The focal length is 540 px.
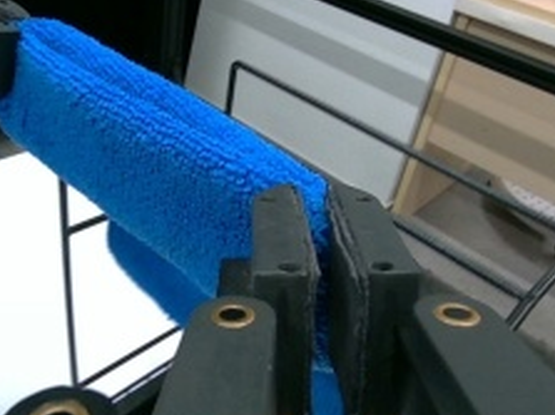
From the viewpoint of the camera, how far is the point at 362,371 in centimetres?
8.2

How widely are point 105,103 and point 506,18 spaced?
4.042 ft

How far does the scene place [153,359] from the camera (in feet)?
1.454

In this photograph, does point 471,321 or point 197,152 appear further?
point 197,152

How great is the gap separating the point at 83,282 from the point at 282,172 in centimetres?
41.2

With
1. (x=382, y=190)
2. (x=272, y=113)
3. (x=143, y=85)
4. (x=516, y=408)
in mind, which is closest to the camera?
(x=516, y=408)

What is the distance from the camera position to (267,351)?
62mm

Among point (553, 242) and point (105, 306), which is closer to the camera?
point (105, 306)

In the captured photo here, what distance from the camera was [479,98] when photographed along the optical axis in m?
1.361

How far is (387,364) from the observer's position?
8.1 centimetres

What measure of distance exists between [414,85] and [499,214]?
658 millimetres

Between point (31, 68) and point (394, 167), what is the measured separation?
1458 millimetres

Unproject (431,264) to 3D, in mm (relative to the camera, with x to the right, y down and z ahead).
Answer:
(440, 163, 1563)

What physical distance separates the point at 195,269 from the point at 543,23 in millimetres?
1225

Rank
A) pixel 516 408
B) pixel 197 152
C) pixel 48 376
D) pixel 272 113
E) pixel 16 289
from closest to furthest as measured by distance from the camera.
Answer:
pixel 516 408
pixel 197 152
pixel 48 376
pixel 16 289
pixel 272 113

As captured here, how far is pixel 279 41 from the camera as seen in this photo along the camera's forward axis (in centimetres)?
165.9

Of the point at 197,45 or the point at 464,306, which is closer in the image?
the point at 464,306

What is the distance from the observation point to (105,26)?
155.8 centimetres

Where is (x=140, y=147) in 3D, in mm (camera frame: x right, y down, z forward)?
(-38, -17, 151)

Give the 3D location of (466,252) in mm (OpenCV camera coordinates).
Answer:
(564, 133, 1635)

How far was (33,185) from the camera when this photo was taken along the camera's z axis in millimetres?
597

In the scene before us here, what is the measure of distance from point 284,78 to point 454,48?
0.772 m

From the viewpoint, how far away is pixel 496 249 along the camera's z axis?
5.464 feet
